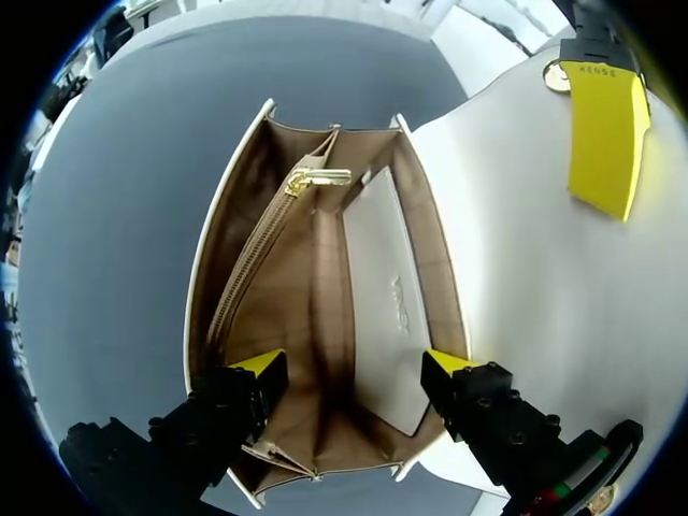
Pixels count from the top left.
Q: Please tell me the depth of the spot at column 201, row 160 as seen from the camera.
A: 174 mm
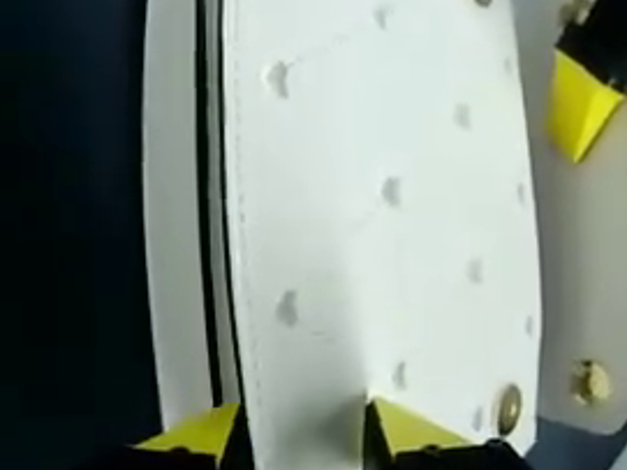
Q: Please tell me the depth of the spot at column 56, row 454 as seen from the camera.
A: 113 mm
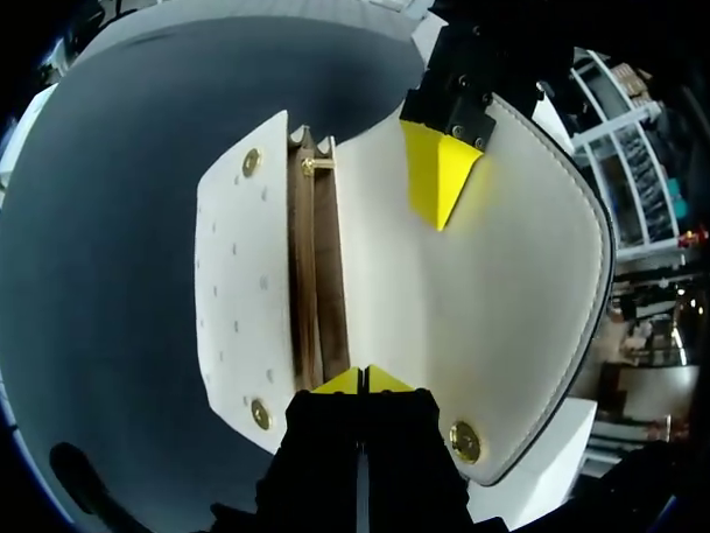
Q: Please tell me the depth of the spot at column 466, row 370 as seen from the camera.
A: 86 mm
